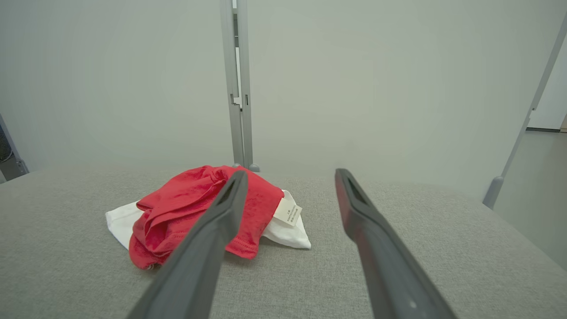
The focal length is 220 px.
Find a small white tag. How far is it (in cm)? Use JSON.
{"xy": [288, 211], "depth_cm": 27.9}
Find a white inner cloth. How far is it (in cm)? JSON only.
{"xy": [288, 235], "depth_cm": 27.9}
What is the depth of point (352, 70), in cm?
69.4
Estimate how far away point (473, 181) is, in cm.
80.7
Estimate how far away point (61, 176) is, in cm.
47.5
